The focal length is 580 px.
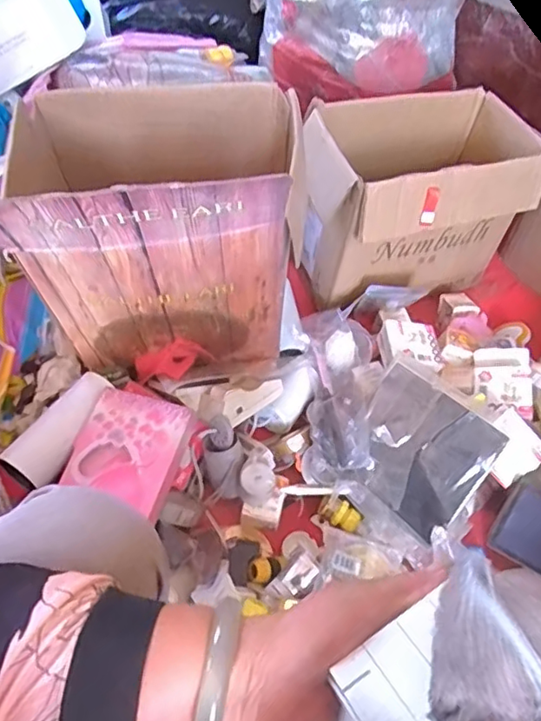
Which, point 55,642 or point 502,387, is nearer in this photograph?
point 55,642

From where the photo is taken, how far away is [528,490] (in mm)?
790

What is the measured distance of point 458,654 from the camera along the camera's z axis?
23.7 cm

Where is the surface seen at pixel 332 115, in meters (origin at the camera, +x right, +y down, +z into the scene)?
(0.103, -0.411, 0.966)

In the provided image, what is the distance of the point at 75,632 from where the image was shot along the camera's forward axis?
11.11 inches

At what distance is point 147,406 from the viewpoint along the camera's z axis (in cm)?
81.7

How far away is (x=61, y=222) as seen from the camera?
55.2 cm

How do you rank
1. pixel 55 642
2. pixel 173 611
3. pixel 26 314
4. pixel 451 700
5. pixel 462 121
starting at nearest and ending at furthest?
pixel 451 700 → pixel 55 642 → pixel 173 611 → pixel 26 314 → pixel 462 121

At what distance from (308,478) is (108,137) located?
0.567 m

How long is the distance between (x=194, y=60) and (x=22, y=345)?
0.617 metres

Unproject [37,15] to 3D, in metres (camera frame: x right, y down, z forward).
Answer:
(-0.419, -0.621, 1.036)

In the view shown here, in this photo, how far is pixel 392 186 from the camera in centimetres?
87.0

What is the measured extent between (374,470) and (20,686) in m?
0.633

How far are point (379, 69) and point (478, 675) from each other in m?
1.198

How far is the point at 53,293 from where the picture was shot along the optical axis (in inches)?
27.57

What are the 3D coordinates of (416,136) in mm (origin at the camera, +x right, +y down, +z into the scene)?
(274, -420, 1082)

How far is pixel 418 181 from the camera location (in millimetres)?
882

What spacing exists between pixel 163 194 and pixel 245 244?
14.2 centimetres

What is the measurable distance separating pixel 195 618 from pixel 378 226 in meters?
0.729

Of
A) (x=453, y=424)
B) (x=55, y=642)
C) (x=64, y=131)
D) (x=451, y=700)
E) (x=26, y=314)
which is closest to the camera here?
(x=451, y=700)

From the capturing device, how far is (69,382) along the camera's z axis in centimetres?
91.8

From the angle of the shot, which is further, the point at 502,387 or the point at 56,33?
the point at 56,33
